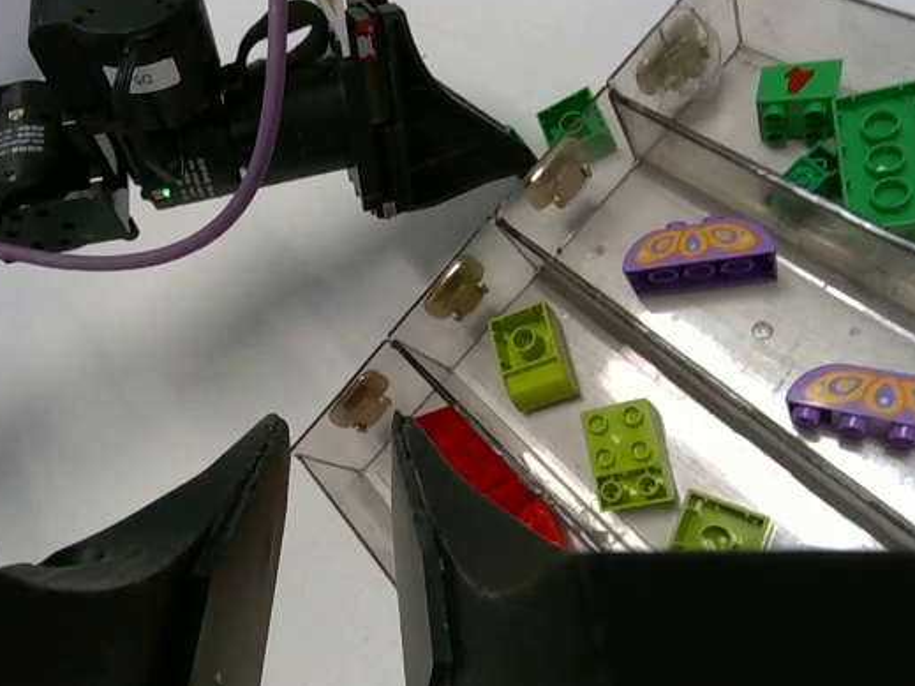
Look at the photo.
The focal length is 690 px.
<question>Is the gripper currently to the right of the small dark green lego near 797,96, so that it must move left?</question>
<answer>No</answer>
<question>gripper has to go left to reach the purple lego near 718,251?</question>
<answer>No</answer>
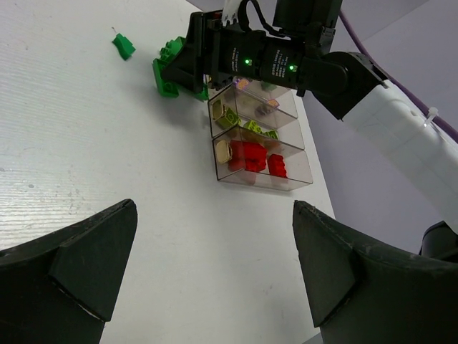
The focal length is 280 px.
<question>Is the gripper currently to the right of the small green plastic brick near 126,49, so that it must move left?</question>
<answer>Yes</answer>
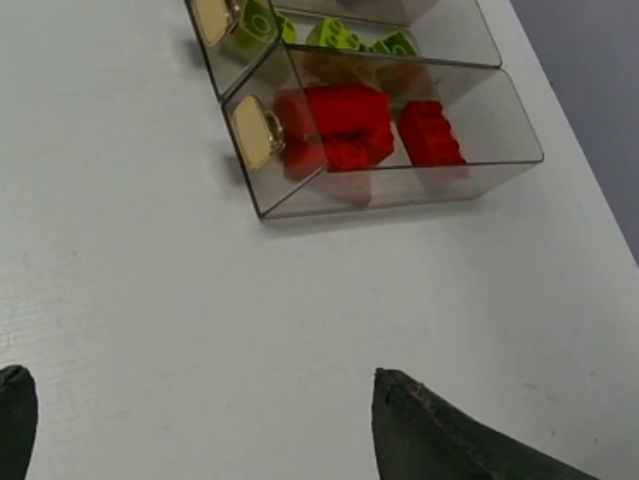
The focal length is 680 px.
<question>Is the gripper currently to the right of the green lego near 332,33, so that it must move left?</question>
<answer>No</answer>
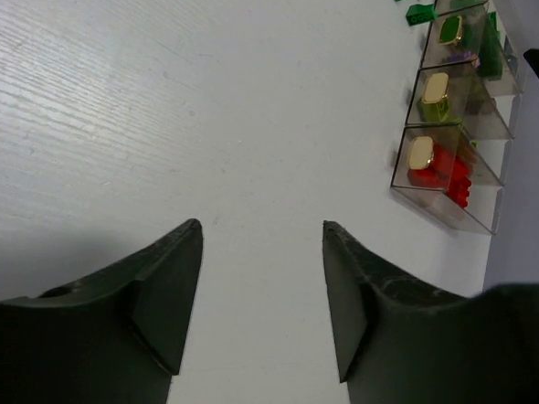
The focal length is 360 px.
<question>Is the gripper currently to the right of the small green brick near 418,15, so that it must move left?</question>
<answer>No</answer>
